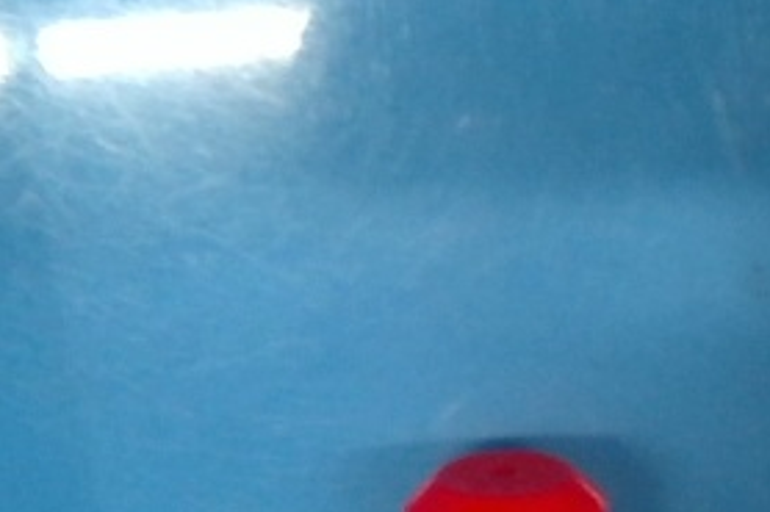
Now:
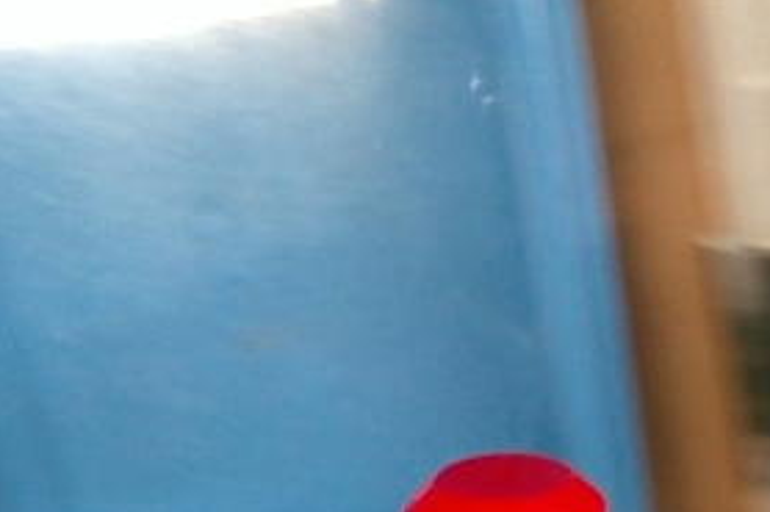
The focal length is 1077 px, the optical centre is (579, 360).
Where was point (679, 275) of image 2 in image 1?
out of view
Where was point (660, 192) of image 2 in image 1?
out of view
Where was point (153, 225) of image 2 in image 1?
out of view
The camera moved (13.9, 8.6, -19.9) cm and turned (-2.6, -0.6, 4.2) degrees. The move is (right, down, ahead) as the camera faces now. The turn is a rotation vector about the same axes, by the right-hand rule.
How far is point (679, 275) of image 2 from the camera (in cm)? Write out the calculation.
Match in image 1: out of view, so can't triangulate
Estimated depth ≈ 37.1 cm
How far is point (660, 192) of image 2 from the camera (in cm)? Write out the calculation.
Match in image 1: out of view, so can't triangulate
Estimated depth ≈ 36.2 cm
